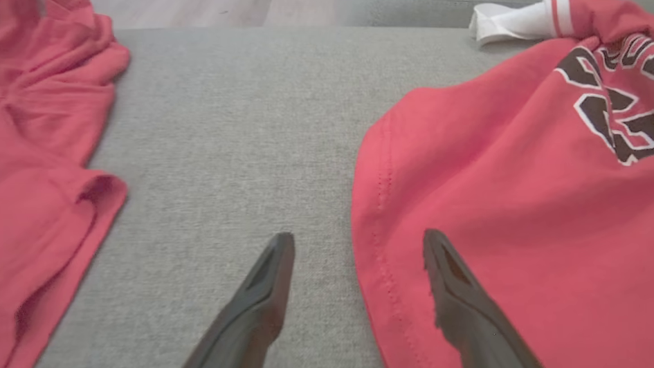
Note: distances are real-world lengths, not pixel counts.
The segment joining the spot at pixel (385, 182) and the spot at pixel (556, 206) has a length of 77 millimeters.
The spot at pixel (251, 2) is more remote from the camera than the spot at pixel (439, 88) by 1131 millimeters.
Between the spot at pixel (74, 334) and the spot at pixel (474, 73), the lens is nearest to the spot at pixel (74, 334).
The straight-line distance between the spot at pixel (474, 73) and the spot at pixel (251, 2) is 1269 millimeters.
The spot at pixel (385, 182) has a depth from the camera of 149 millimeters.
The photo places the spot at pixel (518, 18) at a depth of 280 millimeters.
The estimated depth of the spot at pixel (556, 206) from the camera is 140 millimeters.
